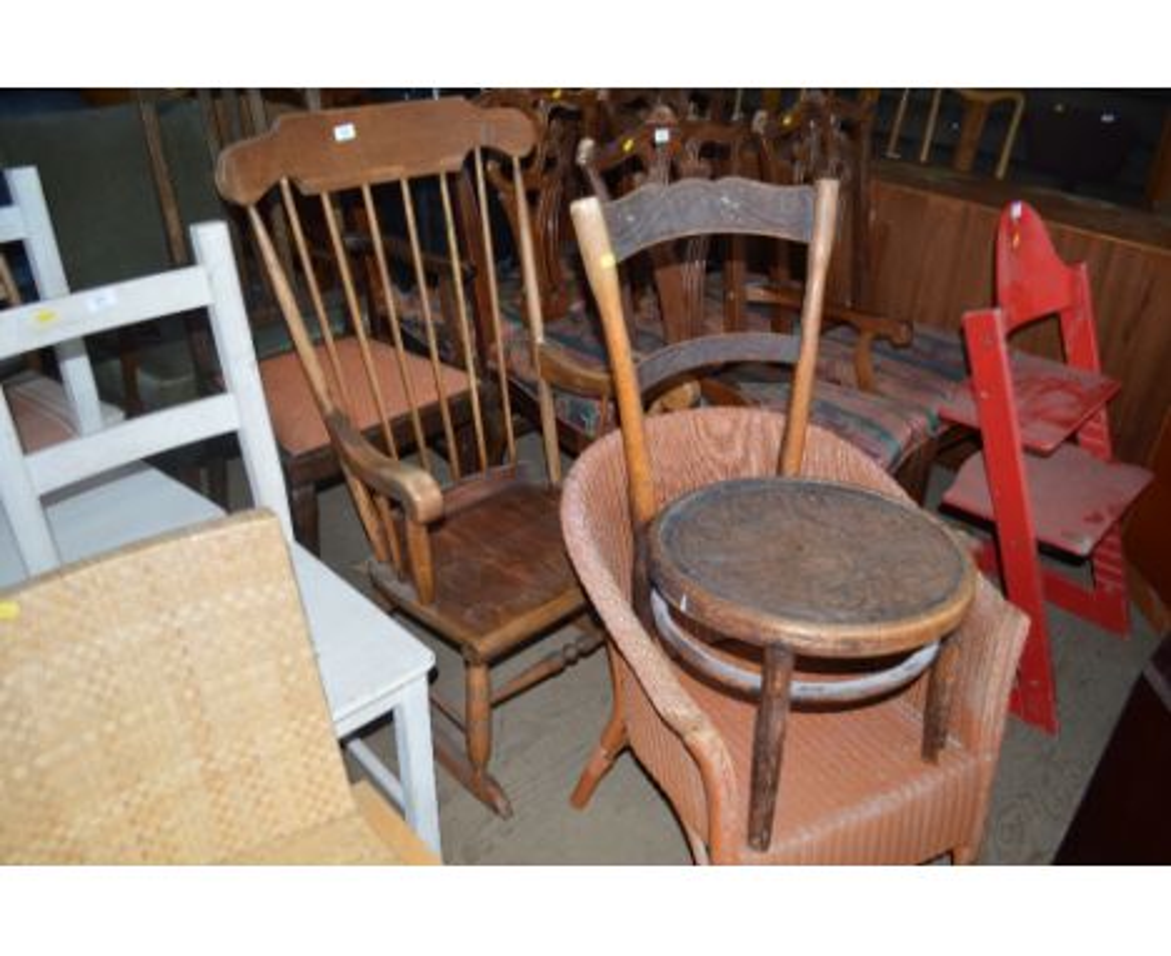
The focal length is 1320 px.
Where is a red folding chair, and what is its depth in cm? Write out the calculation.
Pixel: (1044, 454)
Edge pixels: (1024, 203), (1054, 729)
Apparent span = sqrt((1054 - 1024)^2 + (729 - 203)^2) = 527 px
Actual span ≈ 94.1 cm
Distance from the camera = focal length * actual span / apparent span = 1320 * 94.1 / 527 = 235.7 cm
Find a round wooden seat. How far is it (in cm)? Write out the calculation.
Pixel: (809, 596)
Edge pixels: (649, 559), (952, 629)
Apparent span = sqrt((952 - 649)^2 + (629 - 559)^2) = 311 px
Actual span ≈ 38.8 cm
Distance from the camera = focal length * actual span / apparent span = 1320 * 38.8 / 311 = 164.7 cm
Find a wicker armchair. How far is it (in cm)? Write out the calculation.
Pixel: (824, 749)
Edge pixels: (579, 459), (954, 859)
Apparent span = sqrt((954 - 579)^2 + (859 - 459)^2) = 548 px
Actual span ≈ 73.3 cm
Distance from the camera = focal length * actual span / apparent span = 1320 * 73.3 / 548 = 176.6 cm
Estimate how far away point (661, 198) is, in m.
1.89
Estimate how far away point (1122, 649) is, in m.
2.57
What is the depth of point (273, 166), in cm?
201.5
